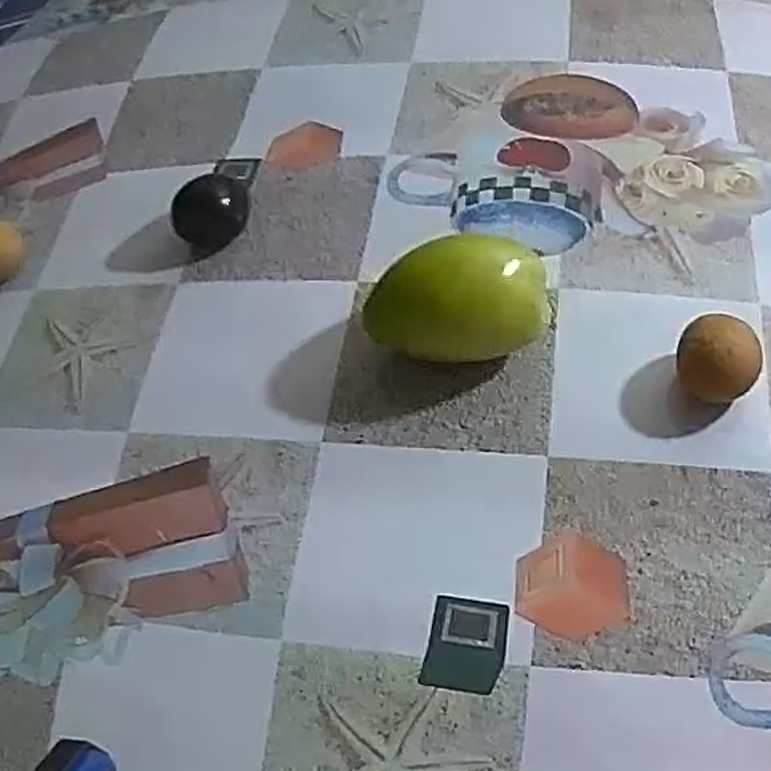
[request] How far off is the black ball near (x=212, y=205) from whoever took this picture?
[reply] 10.2 inches.
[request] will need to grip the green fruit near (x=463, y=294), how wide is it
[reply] 2.0 inches.
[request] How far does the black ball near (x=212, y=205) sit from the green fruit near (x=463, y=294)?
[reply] 4.3 inches.
